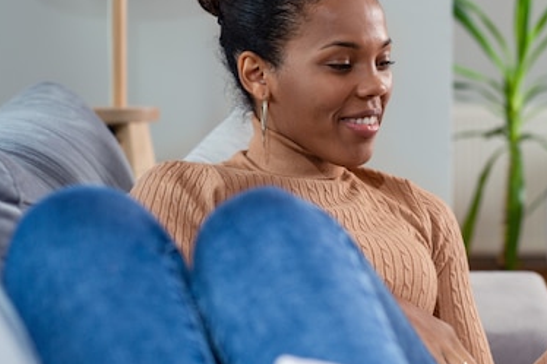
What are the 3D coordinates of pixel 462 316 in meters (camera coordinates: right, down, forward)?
(0.23, 0.16, 1.63)

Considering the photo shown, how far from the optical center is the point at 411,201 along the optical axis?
171 centimetres

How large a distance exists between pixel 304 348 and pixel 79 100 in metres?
1.22

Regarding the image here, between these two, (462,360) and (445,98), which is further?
(445,98)

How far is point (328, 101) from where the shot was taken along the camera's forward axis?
5.33 ft

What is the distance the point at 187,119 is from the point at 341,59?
150 centimetres

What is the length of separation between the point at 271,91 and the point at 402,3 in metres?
1.45

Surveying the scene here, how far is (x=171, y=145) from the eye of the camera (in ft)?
10.2

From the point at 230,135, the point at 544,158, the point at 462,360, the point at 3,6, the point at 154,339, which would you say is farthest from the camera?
the point at 544,158

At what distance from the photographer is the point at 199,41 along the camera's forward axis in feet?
10.1

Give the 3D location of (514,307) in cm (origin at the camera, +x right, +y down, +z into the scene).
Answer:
(42, 22, 231)

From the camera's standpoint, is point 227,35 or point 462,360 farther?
point 227,35

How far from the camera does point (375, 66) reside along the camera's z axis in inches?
64.4

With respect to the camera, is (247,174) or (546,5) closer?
(247,174)

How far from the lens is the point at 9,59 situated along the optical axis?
3076mm

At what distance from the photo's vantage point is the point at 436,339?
147 cm

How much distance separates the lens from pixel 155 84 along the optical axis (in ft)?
10.2

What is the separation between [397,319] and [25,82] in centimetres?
226

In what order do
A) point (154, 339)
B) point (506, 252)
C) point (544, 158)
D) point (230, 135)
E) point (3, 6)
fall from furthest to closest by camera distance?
1. point (544, 158)
2. point (506, 252)
3. point (3, 6)
4. point (230, 135)
5. point (154, 339)

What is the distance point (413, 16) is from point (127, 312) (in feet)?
7.53

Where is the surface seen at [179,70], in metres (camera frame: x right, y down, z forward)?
(-0.22, -0.26, 3.10)

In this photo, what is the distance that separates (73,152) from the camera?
1.69 m

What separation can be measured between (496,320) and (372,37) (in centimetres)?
78
